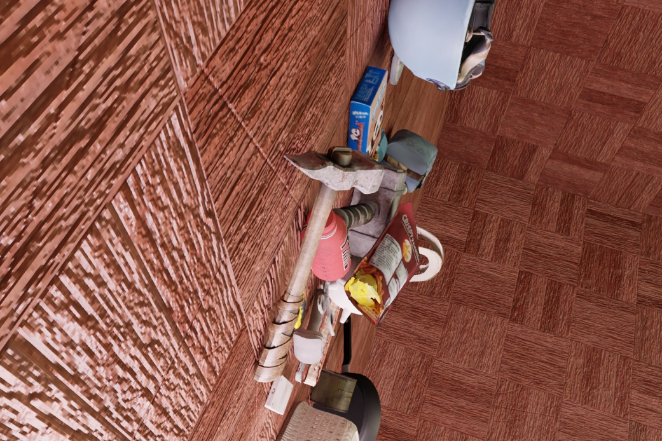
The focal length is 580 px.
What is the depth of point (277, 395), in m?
0.914
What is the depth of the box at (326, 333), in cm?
108.3
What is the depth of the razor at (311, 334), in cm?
96.4
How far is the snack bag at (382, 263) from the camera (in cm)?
101.4
